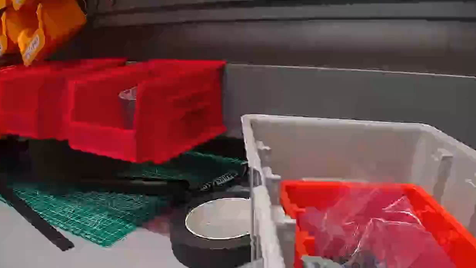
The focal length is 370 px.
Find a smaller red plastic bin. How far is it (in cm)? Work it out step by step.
Pixel: (178, 93)
Opposite edges: (68, 111), (222, 111)
Apparent size = 222 − 68 = 154 px
Real size ≈ 15.2 cm
Depth = focal length × real size ÷ apparent size = 370 × 15.2 ÷ 154 = 36.5 cm
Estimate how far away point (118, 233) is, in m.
0.381
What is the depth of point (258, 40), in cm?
43.1
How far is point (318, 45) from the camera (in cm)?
40.6
